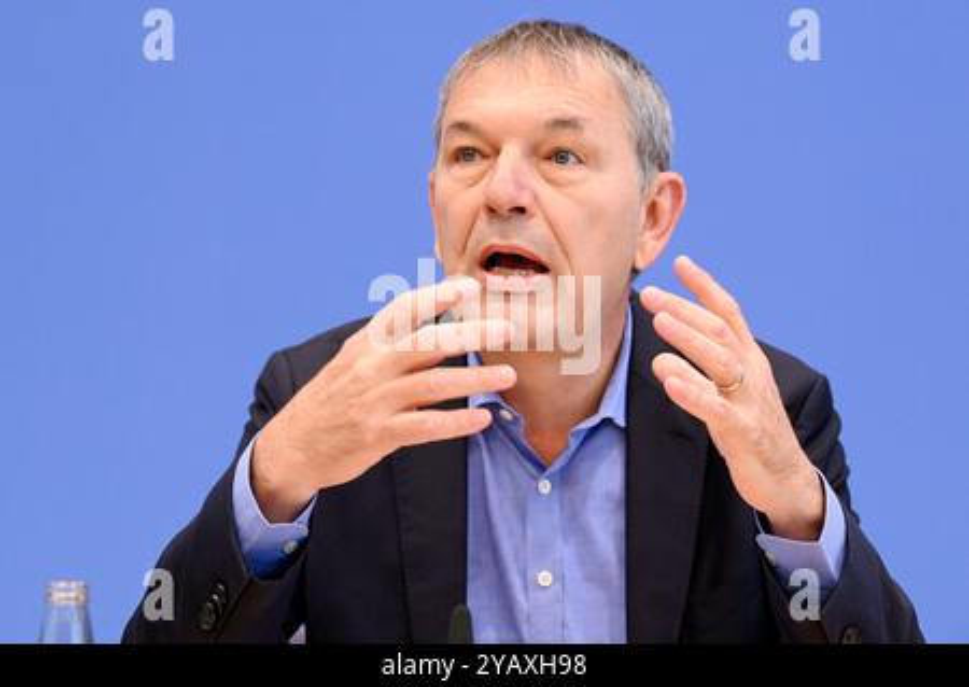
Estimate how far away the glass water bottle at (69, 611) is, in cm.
323.3
